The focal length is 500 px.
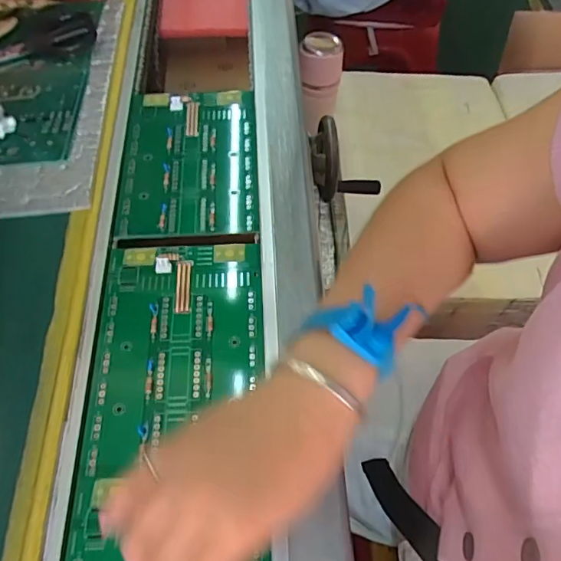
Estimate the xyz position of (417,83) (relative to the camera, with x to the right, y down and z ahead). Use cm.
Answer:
(23.4, -33.6, 85.0)

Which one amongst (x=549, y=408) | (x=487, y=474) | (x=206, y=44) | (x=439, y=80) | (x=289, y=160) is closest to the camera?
(x=549, y=408)

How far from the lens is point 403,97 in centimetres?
82.6

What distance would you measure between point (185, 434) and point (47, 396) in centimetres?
13.9

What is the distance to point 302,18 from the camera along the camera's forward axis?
105.2 centimetres

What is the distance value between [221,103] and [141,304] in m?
0.238

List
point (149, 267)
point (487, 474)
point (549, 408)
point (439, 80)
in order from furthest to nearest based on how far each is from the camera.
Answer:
point (439, 80) > point (149, 267) > point (487, 474) > point (549, 408)

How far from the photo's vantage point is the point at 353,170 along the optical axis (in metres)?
0.769

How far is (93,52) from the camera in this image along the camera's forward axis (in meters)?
0.510

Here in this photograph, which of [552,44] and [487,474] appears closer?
[487,474]

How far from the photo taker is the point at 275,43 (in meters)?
0.529

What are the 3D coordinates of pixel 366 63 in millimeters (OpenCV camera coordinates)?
(207, -522, 1194)

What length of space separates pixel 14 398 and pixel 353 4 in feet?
3.240

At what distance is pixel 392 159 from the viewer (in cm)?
77.3

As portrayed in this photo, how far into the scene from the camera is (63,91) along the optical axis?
481 millimetres

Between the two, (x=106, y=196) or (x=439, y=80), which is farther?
(x=439, y=80)

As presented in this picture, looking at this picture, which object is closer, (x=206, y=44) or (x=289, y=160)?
(x=289, y=160)

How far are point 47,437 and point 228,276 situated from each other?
0.169m

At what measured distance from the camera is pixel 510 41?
3.565 feet

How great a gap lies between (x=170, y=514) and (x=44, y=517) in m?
0.124

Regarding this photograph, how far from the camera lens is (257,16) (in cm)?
55.2

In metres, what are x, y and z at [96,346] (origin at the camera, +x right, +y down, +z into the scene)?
(-0.136, 0.049, 0.369)

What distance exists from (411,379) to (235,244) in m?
0.204
